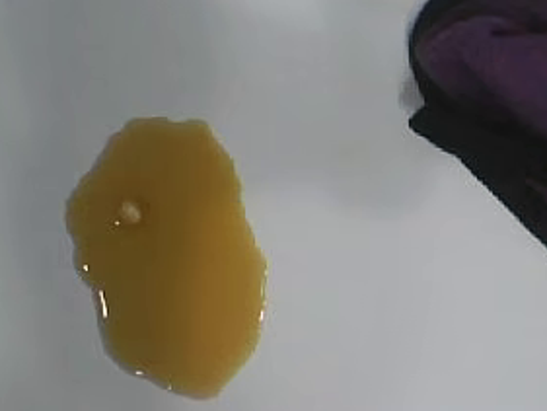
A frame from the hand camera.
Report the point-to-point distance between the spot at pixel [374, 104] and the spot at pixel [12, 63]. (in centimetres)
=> 11.5
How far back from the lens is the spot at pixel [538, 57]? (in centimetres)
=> 24.2
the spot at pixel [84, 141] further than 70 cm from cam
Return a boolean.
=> false
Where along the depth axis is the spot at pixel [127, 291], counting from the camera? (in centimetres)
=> 29.9
